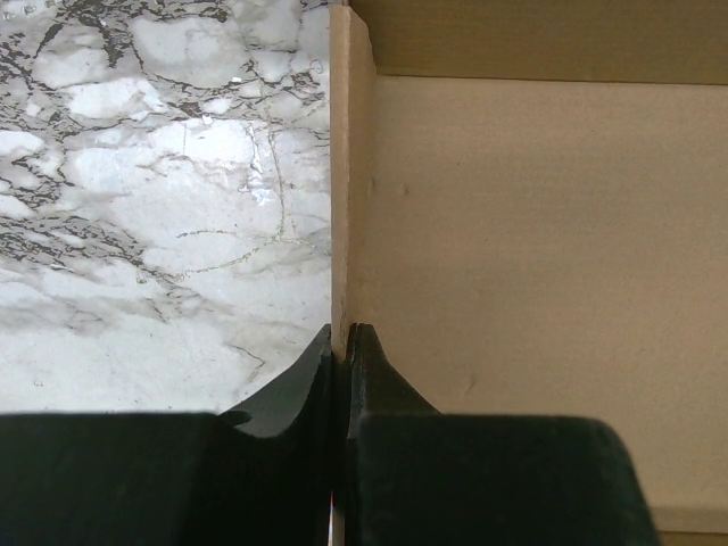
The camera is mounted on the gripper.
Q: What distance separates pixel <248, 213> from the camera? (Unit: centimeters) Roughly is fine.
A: 17 cm.
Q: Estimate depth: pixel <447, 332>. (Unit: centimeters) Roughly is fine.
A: 17 cm.
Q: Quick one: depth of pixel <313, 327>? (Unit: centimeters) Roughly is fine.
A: 17 cm.
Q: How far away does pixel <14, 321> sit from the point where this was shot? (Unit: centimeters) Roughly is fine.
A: 18 cm.
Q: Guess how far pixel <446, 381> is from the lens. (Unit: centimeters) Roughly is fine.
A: 17 cm.
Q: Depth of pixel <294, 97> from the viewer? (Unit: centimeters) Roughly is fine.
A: 16 cm.
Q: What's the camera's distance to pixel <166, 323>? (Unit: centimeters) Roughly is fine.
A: 17 cm.
